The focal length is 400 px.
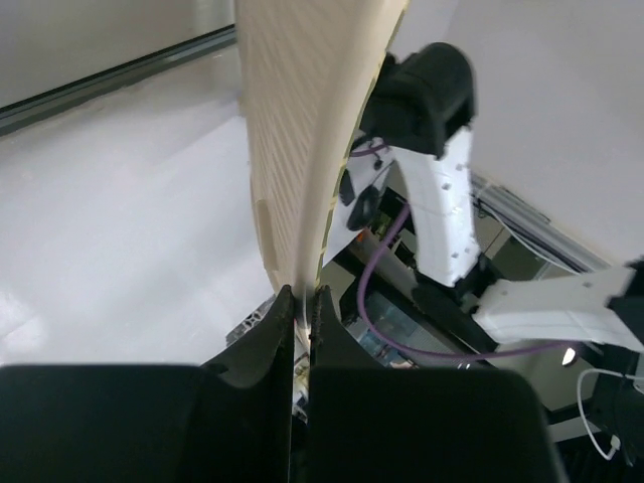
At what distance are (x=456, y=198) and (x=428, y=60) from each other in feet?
0.43

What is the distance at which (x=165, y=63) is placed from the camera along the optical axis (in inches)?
9.97

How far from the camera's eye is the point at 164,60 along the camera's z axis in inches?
9.90

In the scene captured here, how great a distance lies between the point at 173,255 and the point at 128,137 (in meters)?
0.16

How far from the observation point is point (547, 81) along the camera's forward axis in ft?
1.76

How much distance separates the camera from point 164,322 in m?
0.47

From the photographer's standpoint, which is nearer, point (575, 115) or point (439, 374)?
point (439, 374)

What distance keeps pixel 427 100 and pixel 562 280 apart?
0.784 ft

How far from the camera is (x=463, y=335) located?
1.622ft

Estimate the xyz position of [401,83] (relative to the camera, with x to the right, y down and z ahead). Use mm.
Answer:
(63, -129, 312)

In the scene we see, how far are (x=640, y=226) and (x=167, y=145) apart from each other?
0.64 metres

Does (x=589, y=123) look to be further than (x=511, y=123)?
No

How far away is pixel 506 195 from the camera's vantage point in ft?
2.17

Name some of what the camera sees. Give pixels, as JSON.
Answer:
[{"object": "mat", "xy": [303, 132]}]

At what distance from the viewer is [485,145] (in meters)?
0.65

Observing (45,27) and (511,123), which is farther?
(511,123)

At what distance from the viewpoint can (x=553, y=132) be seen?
1.863 feet

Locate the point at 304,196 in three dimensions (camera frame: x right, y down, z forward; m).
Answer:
(-0.005, -0.014, 0.115)
